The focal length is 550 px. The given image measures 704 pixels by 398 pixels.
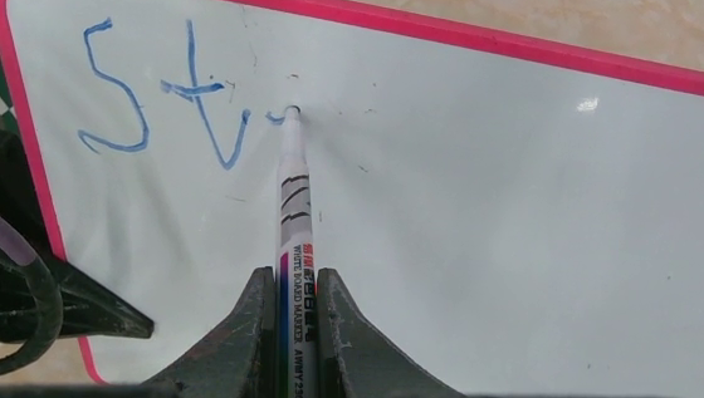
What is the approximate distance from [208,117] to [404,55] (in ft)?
0.244

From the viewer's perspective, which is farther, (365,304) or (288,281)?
(365,304)

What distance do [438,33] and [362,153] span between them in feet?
0.170

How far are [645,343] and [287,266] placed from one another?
198 mm

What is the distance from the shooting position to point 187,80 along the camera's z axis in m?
0.188

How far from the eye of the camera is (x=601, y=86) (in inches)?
6.85

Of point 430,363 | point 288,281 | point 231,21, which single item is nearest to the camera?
point 288,281

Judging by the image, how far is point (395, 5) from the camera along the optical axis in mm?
410

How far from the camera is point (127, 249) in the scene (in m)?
0.249

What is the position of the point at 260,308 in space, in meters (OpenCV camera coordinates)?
(-0.018, 0.022, 0.107)

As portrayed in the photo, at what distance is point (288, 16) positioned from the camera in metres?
0.169

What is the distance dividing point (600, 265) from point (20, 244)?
0.215 metres

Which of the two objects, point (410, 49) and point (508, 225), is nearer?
point (410, 49)

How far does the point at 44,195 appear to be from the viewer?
0.233m

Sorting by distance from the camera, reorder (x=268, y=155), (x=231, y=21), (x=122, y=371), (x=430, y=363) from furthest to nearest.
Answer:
(x=122, y=371)
(x=430, y=363)
(x=268, y=155)
(x=231, y=21)

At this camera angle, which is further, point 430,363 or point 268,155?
point 430,363

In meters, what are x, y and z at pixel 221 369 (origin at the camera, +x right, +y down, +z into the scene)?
(-0.019, 0.025, 0.079)

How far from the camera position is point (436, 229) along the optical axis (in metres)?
0.220

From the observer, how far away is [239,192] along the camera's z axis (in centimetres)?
21.9

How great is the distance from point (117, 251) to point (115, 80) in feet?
0.313

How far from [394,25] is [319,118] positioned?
0.042m

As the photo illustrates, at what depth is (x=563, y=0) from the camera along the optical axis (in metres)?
0.422

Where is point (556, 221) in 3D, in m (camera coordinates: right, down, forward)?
(0.077, 0.009, 0.211)
